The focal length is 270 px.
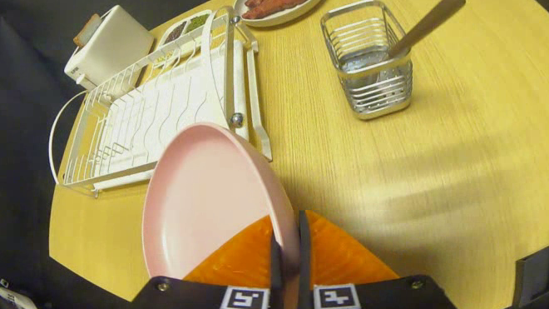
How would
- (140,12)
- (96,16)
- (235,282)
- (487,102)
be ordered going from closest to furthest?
1. (235,282)
2. (487,102)
3. (96,16)
4. (140,12)

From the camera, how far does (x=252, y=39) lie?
42.3 centimetres

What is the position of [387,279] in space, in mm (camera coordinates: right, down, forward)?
(39, 55, 84)

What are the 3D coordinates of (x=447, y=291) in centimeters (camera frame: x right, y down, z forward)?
(14.2, 14.7, 17.3)

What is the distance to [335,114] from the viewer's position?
303mm

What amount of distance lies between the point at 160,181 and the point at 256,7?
1.340ft

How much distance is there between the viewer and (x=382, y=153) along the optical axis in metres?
0.259

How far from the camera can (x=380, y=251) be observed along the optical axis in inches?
8.69

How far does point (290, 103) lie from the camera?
34.1cm

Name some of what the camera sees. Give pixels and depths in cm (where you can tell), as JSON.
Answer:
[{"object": "basket", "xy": [368, 59]}, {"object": "spoon", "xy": [427, 23], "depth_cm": 15.2}, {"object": "pink plate", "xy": [207, 205]}, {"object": "dish rack", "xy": [153, 117], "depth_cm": 45.8}]

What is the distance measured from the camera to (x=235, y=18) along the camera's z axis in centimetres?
36.3

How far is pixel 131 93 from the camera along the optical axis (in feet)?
1.724

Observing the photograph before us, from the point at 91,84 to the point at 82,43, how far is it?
112 mm

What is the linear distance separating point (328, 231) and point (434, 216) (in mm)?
146

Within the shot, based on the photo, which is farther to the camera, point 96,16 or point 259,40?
point 96,16

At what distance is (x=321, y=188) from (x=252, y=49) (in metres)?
0.287

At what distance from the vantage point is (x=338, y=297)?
0.239 feet

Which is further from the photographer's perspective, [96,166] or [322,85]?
[96,166]
